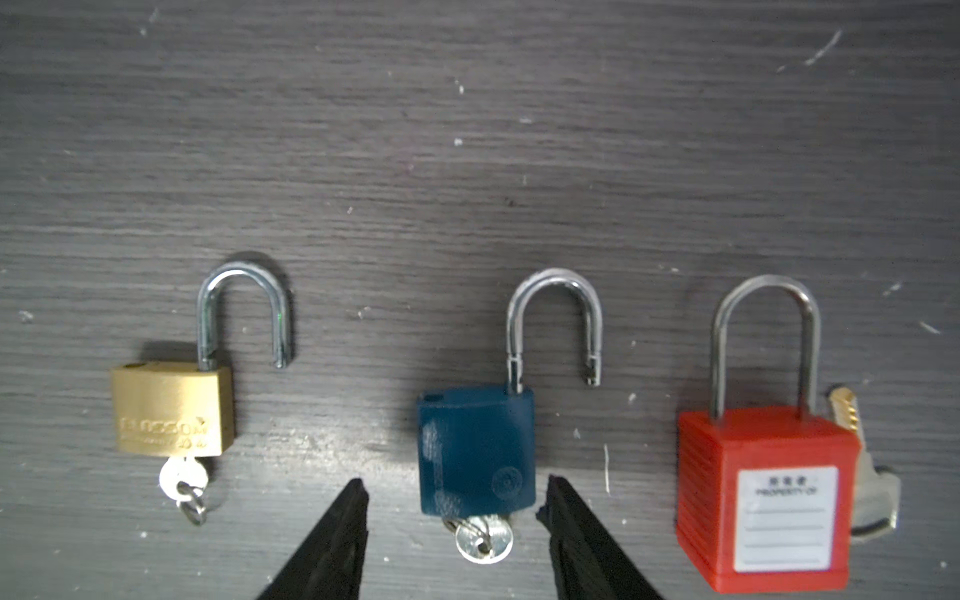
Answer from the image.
1. Would at least one of these be false in the camera view: 'the red padlock near <768, 463> is right of the gripper', 'the gripper is left of the red padlock near <768, 463>'?
no
2. If every pixel's y is replaced by the image height minus y, which side of the red padlock near <768, 463> does the blue plastic padlock near <478, 467> land on, left or right?
left
